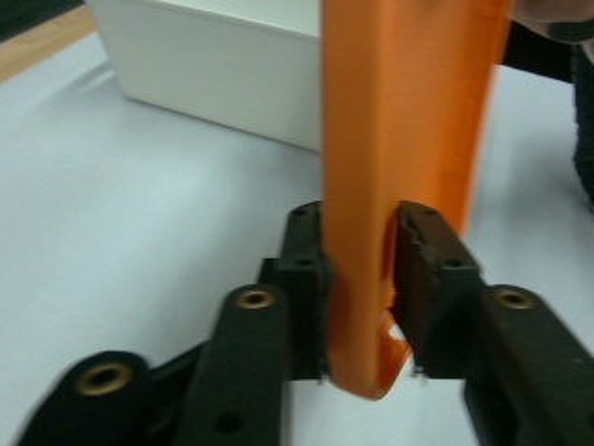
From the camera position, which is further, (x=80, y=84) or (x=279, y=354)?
(x=80, y=84)

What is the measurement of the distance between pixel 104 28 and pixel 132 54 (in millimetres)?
24

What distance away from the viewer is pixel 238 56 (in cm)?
27.5

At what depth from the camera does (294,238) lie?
9.3 centimetres

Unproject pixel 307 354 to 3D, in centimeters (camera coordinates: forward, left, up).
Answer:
(8.4, -0.2, -2.7)

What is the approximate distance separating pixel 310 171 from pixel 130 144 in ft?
0.463

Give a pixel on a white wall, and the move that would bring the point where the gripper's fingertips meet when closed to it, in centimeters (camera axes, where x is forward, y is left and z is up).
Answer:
(218, 64), offset (17.3, 7.2, 11.9)

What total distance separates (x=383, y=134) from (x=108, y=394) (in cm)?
6.3

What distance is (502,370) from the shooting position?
0.196ft

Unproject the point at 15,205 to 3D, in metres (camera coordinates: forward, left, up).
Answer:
(0.276, 0.184, 0.012)

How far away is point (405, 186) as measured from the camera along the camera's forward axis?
143 millimetres

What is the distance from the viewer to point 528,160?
32.2 cm

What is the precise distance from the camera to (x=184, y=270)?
0.803 ft

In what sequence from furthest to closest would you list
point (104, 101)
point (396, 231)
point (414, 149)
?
point (104, 101) > point (414, 149) > point (396, 231)

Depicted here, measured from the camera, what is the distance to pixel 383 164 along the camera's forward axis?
8.0cm

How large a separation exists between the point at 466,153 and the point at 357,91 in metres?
0.138

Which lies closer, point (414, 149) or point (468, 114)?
point (414, 149)

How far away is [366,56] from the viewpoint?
72 millimetres
